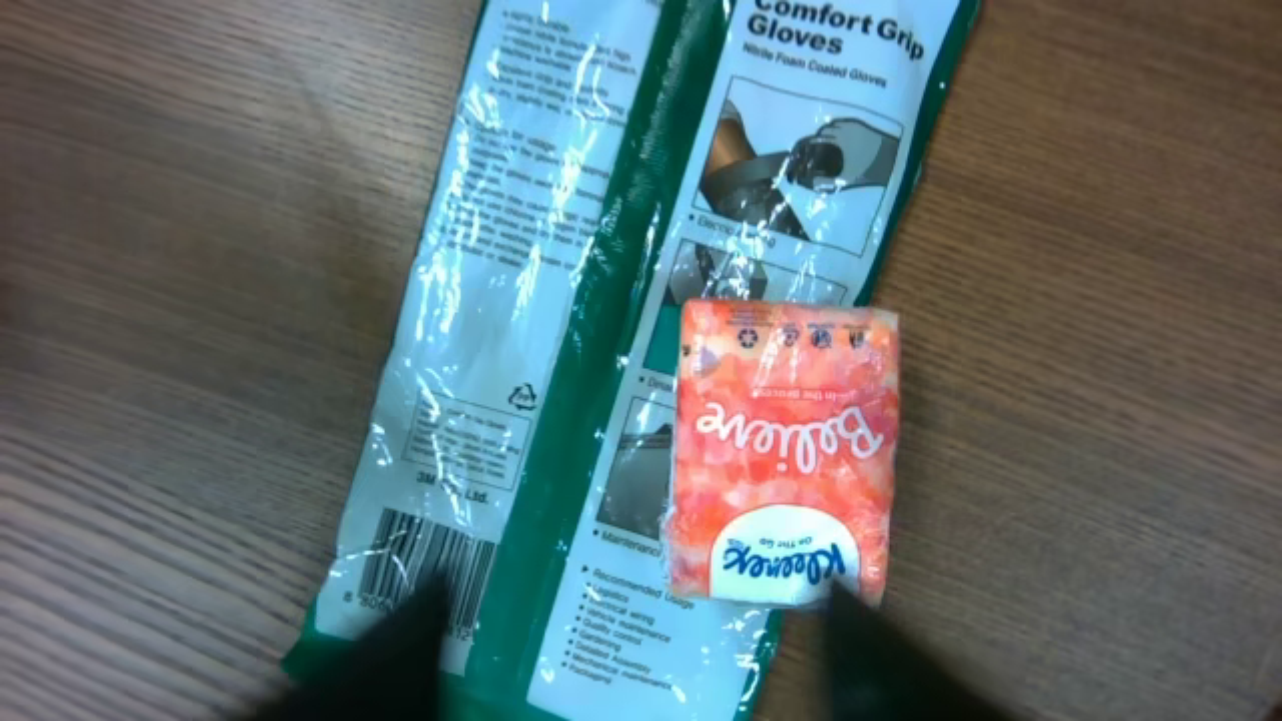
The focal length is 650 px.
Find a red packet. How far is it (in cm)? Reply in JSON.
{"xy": [776, 523], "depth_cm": 15.7}
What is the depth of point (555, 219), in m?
0.188
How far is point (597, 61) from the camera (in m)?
0.186
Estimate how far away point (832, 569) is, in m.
0.158
